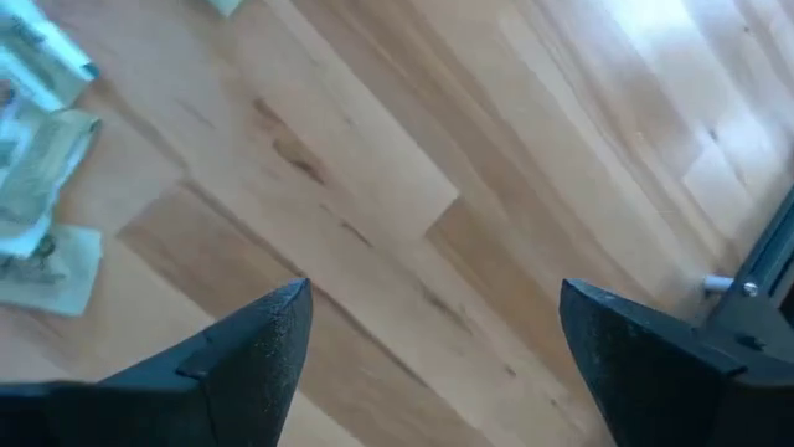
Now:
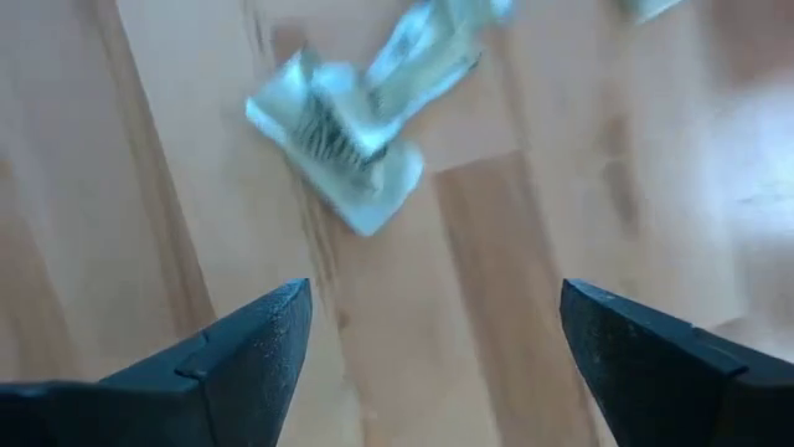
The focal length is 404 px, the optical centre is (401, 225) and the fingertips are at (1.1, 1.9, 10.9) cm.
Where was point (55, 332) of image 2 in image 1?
out of view
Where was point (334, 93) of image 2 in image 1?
out of view
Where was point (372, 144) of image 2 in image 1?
[28, 246]
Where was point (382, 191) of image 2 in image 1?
[71, 274]
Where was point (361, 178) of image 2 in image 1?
[45, 274]
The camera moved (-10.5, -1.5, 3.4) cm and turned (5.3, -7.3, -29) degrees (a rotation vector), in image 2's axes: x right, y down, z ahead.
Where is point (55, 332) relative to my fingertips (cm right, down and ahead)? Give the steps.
Match in image 1: out of view, so can't triangulate
Depth by eye: about 13.2 cm
Right of the camera: about -11.5 cm
Down from the camera: about 3.5 cm
From the fingertips = (right, down, depth) - fingertips = (-11.5, 3.5, 13.2) - (1.1, 1.9, 10.9) = (-12.6, 1.6, 2.3) cm
Between the fingers? no
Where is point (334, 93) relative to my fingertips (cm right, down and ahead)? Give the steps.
Match in image 1: out of view, so can't triangulate
Depth by eye: about 13.9 cm
Right of the camera = (x - centre x) * depth / focal length = (334 - 401) * 13.9 / 404 = -2.3 cm
Down from the camera = (y - centre y) * depth / focal length = (93 - 225) * 13.9 / 404 = -4.5 cm
From the fingertips = (right, down, depth) - fingertips = (-2.3, -4.5, 13.9) - (1.1, 1.9, 10.9) = (-3.4, -6.4, 3.0) cm
Between the fingers? no
